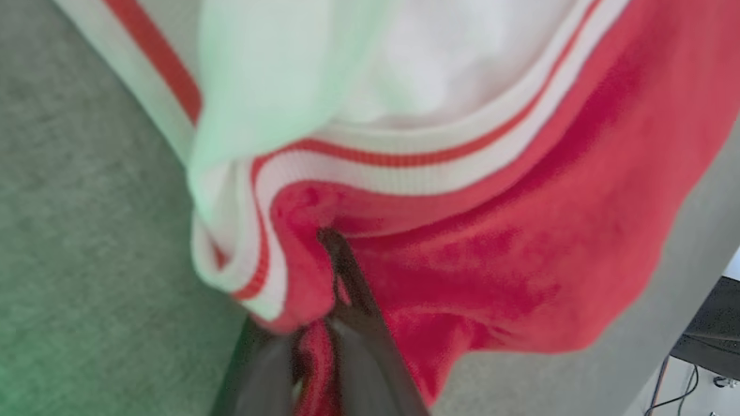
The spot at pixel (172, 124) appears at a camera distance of 62 mm.
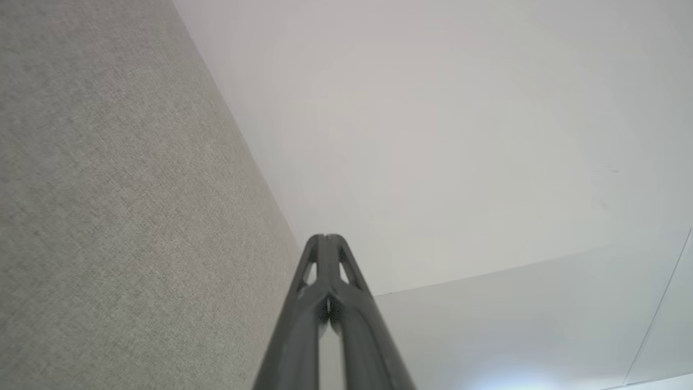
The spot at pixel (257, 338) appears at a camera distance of 295 mm.
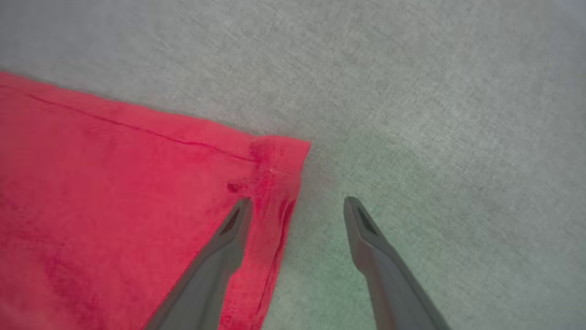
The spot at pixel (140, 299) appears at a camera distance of 116 mm.
